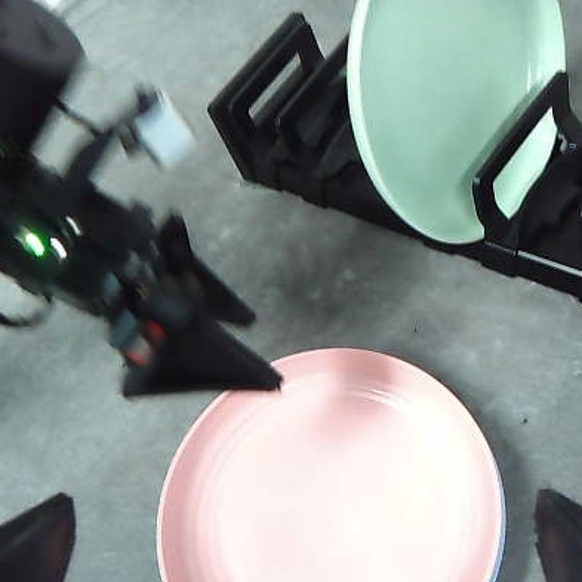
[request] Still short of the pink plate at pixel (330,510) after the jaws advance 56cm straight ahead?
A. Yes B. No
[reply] B. No
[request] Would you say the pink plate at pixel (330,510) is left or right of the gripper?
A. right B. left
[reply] A. right
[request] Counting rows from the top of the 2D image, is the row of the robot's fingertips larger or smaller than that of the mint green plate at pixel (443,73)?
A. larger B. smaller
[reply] A. larger
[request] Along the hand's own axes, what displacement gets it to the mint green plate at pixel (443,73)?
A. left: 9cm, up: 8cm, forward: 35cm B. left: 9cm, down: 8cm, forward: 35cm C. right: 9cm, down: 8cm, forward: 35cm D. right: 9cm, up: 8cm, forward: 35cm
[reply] D. right: 9cm, up: 8cm, forward: 35cm
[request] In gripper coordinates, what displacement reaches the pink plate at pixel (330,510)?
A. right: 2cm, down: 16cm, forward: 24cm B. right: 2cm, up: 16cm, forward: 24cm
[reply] A. right: 2cm, down: 16cm, forward: 24cm
